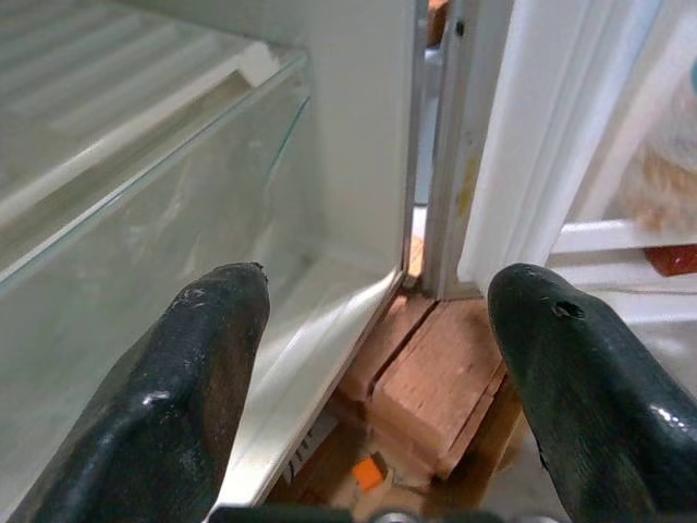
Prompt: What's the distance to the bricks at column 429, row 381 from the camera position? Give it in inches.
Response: 17.3 in

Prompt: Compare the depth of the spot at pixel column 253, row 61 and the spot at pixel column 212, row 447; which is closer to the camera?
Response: The spot at pixel column 212, row 447

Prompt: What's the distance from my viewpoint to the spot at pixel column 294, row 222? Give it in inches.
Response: 16.5 in

